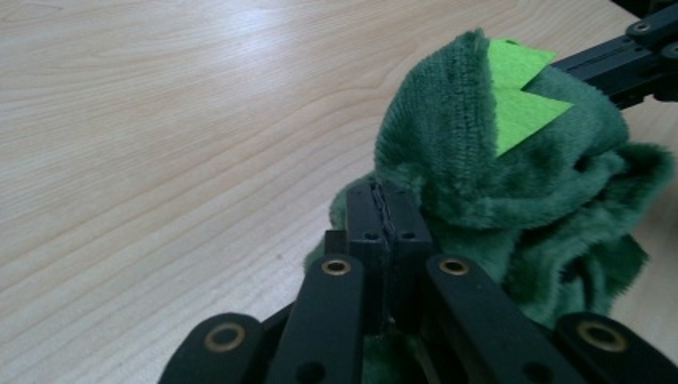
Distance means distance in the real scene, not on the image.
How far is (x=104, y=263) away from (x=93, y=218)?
23 mm

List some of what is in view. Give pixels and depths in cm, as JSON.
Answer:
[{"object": "cloth", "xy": [514, 199], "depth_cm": 10.9}]

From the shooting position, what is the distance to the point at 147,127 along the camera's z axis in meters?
0.185

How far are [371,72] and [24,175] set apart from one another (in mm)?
204

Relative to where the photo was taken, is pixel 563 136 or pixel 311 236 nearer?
pixel 563 136

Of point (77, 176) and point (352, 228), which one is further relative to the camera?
point (77, 176)

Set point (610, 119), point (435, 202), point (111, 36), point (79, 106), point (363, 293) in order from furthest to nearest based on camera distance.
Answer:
point (111, 36)
point (79, 106)
point (610, 119)
point (435, 202)
point (363, 293)

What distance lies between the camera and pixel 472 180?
104 mm

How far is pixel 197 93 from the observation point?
0.667 ft

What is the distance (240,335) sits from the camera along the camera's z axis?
5.8 centimetres

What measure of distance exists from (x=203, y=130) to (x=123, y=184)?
1.93 inches

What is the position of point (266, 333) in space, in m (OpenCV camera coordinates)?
(-0.013, 0.025, 0.061)

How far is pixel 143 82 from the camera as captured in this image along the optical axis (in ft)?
0.654

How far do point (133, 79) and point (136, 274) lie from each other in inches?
4.66

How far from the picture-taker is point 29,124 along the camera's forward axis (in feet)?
0.564

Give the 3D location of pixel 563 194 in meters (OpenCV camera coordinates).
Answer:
(0.077, 0.001, 0.117)

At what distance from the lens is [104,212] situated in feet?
0.514

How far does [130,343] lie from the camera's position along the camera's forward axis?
13.3cm
